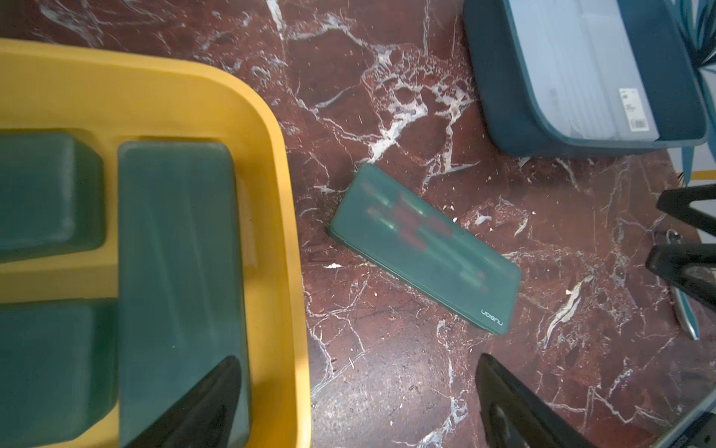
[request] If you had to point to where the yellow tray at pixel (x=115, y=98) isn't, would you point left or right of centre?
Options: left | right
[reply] right
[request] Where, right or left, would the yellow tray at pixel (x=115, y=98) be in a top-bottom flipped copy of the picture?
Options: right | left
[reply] left
